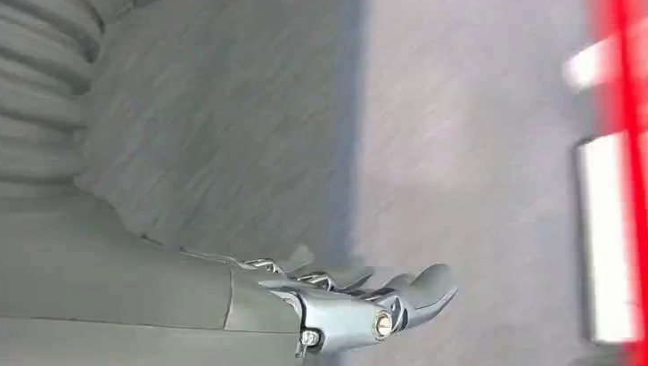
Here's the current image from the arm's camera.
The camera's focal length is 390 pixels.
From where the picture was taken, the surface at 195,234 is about 0.99 m away.
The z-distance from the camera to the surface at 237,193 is 1.06 m.
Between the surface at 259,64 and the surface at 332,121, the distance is 0.28 m.
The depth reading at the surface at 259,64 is 1.14 m.
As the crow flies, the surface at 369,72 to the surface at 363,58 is 0.05 m.
